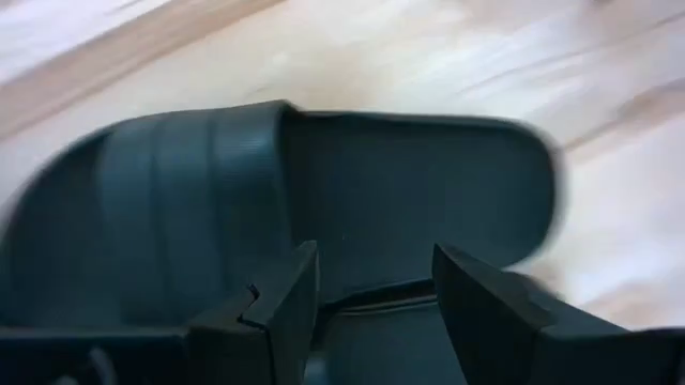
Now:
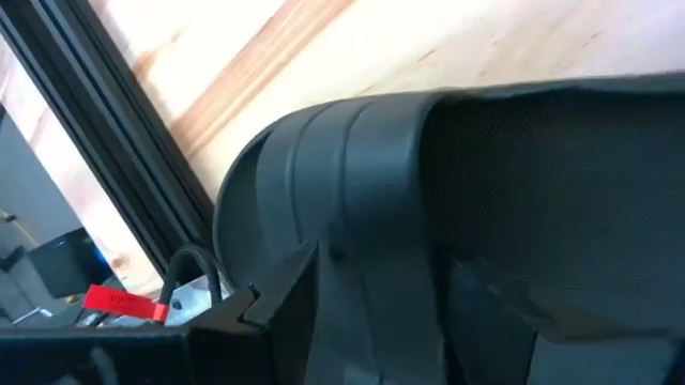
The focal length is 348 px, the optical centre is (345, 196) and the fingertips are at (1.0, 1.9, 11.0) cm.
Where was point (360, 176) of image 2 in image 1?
[234, 162]
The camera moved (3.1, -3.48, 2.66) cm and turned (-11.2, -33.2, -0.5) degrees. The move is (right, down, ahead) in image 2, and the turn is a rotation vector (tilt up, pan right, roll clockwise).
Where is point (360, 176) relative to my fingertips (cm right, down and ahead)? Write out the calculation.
Same point in image 1: (234, 162)
Lens distortion: small
With the camera's turn undone = (234, 162) rotated by (11.2, 33.2, 0.5) degrees = (443, 90)
Disparity in y = 90 - 176 = -86 px
Pixels from centre = 90 - 196 = -106 px
Depth = (focal length * move down - pixels from centre * move ahead) / disparity = (348 * (-3.48) - (-106) * 2.66) / (-86) = (-1211.04 - (-281.96)) / (-86) = -929.08 / (-86) = 10.8 cm
Right of the camera = (x - centre x) * depth / focal length = (360 - 345) * 10.8 / 348 = 0.5 cm
Down from the camera = (y - centre y) * depth / focal length = (176 - 196) * 10.8 / 348 = -0.6 cm
Offset = (right, down, depth) - fingertips = (0.5, -0.6, 10.8) - (1.0, 1.9, 11.0) = (-0.5, -2.5, -0.2) cm
Would closing now pinch that exact spot? no
